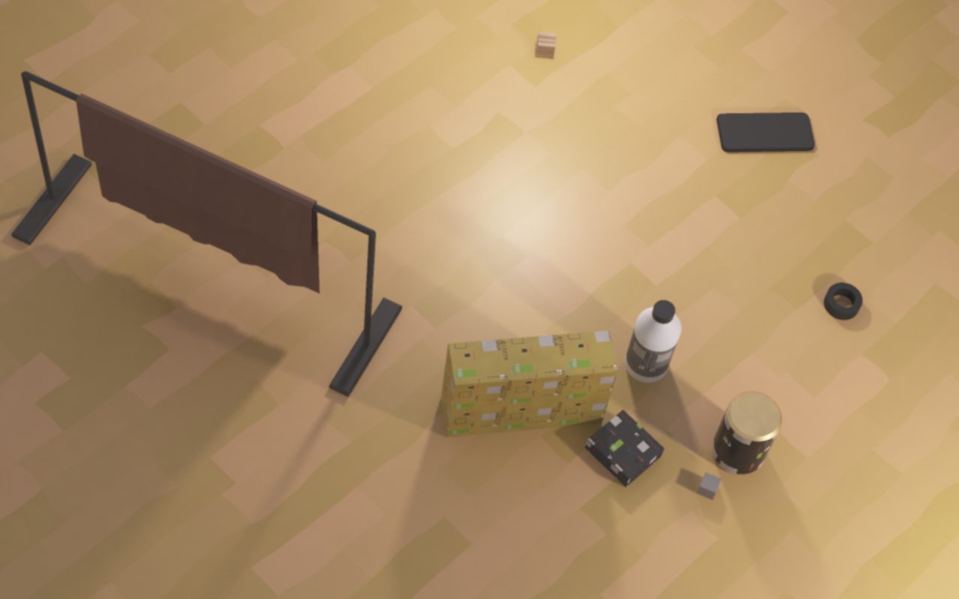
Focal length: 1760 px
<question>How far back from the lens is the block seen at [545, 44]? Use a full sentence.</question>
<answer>In this image, the depth of the block seen at [545, 44] is roughly 2.71m.</answer>
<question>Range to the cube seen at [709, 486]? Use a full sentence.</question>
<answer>In camera coordinates, the cube seen at [709, 486] has a depth of 2.35m.</answer>
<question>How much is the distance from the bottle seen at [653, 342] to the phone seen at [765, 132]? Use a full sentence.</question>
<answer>The direct distance between the bottle seen at [653, 342] and the phone seen at [765, 132] works out to 0.49m.</answer>
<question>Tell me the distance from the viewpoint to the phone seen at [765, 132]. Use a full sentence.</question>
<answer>Seen from the camera, the phone seen at [765, 132] lies at a depth of 2.68m.</answer>
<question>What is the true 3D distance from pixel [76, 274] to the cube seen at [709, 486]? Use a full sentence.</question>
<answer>The distance from pixel [76, 274] to the cube seen at [709, 486] is 0.92m.</answer>
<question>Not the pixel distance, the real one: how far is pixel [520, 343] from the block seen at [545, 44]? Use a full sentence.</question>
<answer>The real-world distance between pixel [520, 343] and the block seen at [545, 44] is approximately 0.62m.</answer>
